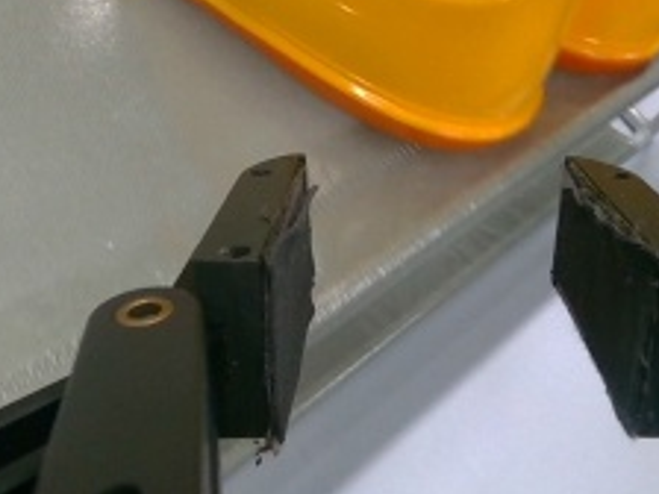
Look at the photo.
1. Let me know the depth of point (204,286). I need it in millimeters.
81 mm
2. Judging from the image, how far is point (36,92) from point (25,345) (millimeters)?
66 mm
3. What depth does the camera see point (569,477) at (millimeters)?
333 mm
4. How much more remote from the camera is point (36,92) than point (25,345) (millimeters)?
29 mm
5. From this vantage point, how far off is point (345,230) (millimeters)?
157 mm
